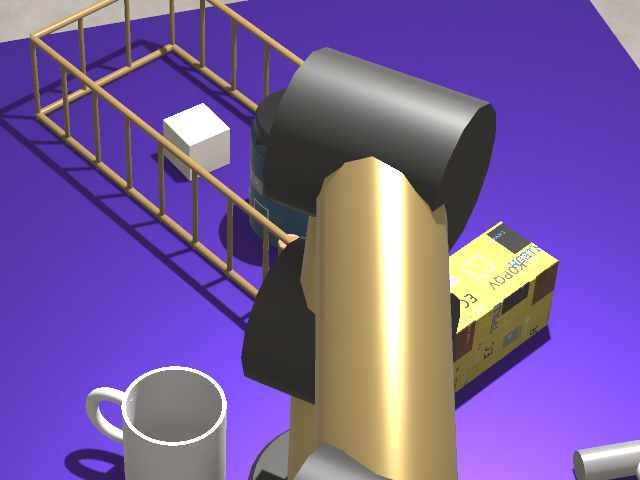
measured distance the cube at x=198, y=139 to the mug at x=168, y=418 (m) = 0.31
measured distance the spot at pixel x=492, y=433 to the spot at pixel x=190, y=204 (m) = 0.36
measured distance the spot at pixel x=422, y=368 to the spot at pixel x=202, y=129 (m) = 0.66
